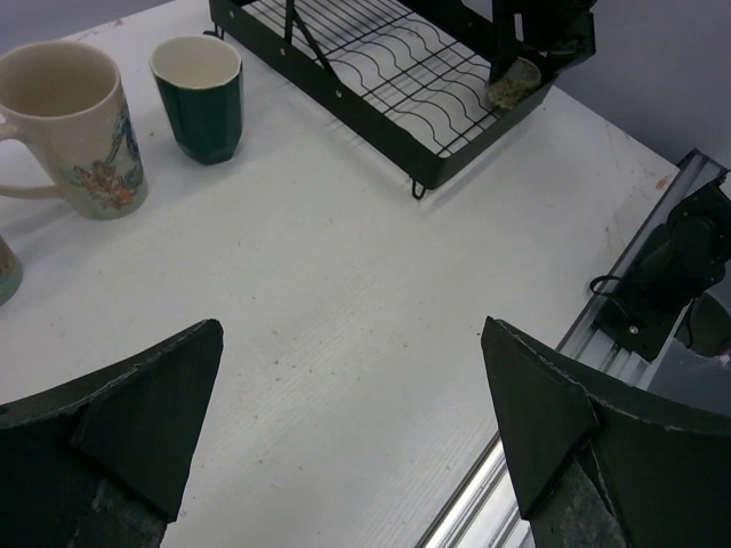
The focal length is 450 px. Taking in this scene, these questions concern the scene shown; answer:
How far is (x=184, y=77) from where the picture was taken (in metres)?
0.442

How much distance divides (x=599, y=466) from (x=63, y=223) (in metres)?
0.502

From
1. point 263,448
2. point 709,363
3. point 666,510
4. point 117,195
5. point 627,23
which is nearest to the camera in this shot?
point 666,510

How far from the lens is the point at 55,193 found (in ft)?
1.300

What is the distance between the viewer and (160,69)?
41.8 cm

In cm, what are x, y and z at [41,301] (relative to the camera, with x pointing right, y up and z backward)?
(-29.5, -2.2, -39.2)

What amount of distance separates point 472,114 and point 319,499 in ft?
1.643

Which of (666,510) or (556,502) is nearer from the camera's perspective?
(666,510)

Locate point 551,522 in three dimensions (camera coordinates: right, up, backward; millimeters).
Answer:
(40, -55, -99)

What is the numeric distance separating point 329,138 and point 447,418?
1.168 ft

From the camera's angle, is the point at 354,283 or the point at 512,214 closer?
the point at 354,283

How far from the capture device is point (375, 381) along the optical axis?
1.343ft

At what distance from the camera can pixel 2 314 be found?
381 mm

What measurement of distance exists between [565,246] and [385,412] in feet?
1.000

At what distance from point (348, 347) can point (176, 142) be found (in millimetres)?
291

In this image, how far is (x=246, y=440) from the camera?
366 millimetres

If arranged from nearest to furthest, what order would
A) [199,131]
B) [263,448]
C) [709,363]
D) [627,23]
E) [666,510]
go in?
[666,510] < [263,448] < [199,131] < [709,363] < [627,23]

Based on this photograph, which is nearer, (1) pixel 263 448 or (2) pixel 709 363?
(1) pixel 263 448

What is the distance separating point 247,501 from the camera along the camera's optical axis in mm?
344

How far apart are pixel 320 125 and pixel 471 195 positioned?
0.685 feet

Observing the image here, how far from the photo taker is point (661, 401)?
7.9 cm

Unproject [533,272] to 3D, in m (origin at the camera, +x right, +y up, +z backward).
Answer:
(0.183, 0.006, -0.506)

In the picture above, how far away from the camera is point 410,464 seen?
379mm
